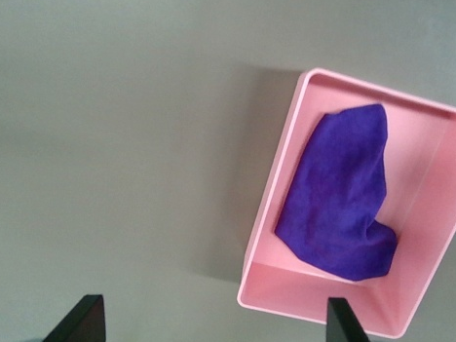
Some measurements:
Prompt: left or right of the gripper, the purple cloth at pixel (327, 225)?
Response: right

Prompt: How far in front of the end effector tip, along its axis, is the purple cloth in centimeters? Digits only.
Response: 37.2

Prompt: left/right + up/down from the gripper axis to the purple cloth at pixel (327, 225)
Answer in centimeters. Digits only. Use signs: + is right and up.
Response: 13.3, -6.6

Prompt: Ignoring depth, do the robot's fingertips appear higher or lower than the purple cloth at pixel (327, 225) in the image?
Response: lower

